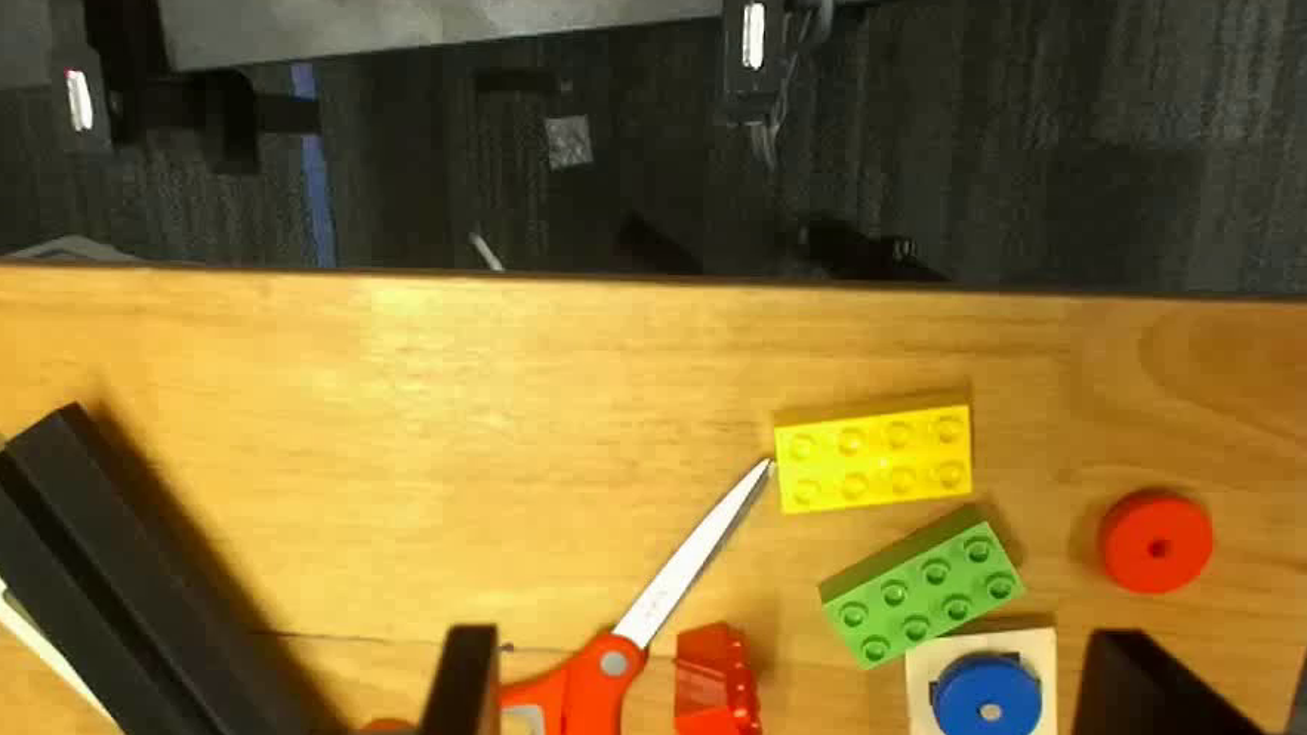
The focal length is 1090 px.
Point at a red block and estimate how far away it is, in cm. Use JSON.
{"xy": [715, 709], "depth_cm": 36.6}
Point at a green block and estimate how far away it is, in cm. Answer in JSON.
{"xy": [922, 589], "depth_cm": 38.5}
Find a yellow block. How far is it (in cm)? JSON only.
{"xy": [875, 459], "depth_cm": 36.9}
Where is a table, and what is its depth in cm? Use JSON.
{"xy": [465, 367], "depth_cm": 39.9}
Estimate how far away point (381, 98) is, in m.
1.23
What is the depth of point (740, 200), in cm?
122.9
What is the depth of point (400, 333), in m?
0.40
